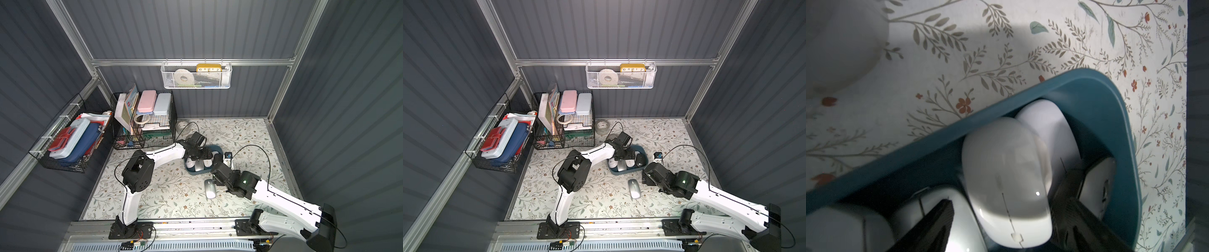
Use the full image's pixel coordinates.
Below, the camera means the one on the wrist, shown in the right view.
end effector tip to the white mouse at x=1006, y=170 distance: 2 cm.
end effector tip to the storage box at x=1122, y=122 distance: 10 cm.
